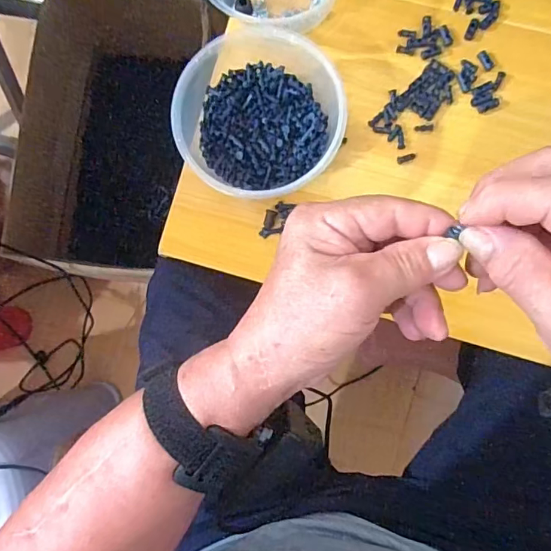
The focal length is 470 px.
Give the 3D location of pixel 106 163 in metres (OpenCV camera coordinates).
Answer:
(-0.346, -0.228, 0.989)

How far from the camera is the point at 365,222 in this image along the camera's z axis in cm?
22.4

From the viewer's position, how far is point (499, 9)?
433 mm

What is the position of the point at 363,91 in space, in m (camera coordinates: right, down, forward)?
(0.082, -0.170, 0.440)

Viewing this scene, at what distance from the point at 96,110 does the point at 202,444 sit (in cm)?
87.8

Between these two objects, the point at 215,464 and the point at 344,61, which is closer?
the point at 215,464

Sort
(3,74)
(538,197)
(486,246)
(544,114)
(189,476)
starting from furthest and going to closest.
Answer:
(3,74) → (544,114) → (189,476) → (486,246) → (538,197)

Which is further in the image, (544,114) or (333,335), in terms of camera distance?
(544,114)

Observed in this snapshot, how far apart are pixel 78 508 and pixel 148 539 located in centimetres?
4.2

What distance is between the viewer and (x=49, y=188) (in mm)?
925

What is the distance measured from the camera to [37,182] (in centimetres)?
90.8

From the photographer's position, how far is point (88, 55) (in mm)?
901

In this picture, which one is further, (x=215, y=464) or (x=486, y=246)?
(x=215, y=464)

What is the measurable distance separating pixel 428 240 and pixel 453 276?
0.080ft

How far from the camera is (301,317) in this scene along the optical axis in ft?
0.697

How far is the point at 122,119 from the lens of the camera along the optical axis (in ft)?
3.225

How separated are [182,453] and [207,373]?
1.68 inches

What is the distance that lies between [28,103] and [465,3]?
74.2cm

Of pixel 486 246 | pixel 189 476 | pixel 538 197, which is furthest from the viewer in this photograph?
pixel 189 476

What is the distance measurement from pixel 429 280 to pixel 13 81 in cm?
87.0

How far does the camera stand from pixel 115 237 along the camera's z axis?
1.027m

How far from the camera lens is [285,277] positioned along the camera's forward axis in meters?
0.222

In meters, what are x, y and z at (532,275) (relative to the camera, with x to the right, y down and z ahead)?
(0.109, 0.000, 0.196)
